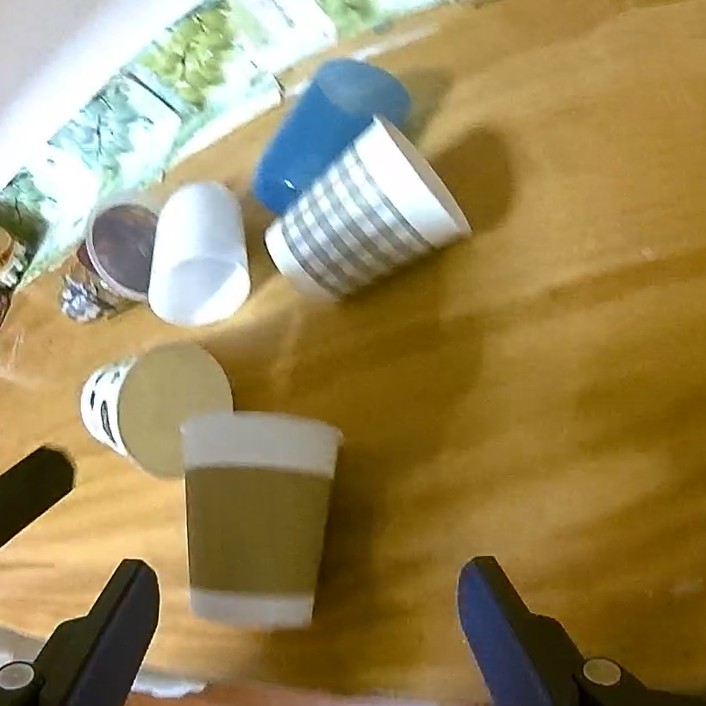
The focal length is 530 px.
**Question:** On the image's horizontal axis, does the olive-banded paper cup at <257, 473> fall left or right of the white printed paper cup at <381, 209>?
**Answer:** left

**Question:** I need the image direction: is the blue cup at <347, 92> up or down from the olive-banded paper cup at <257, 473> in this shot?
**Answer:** up

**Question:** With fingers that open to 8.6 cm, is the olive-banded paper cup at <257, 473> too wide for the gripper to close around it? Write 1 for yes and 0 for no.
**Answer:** 0

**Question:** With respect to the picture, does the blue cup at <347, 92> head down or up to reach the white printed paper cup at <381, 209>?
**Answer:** down

